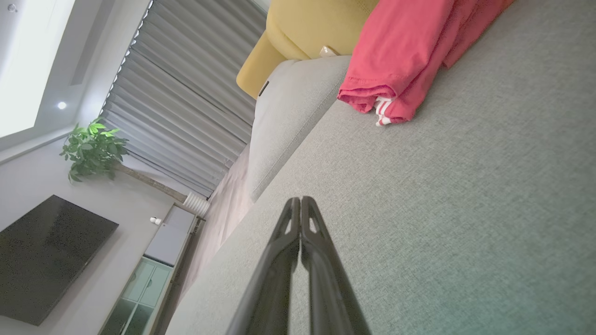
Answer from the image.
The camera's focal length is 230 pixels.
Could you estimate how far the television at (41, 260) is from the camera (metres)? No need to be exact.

1.87 m

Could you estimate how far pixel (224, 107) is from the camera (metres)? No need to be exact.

3.67 m

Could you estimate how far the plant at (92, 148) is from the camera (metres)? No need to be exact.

2.81 m

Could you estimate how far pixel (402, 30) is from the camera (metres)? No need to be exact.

0.22 m

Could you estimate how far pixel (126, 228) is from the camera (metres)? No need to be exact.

2.78 m

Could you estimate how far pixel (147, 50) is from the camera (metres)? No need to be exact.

3.17 m

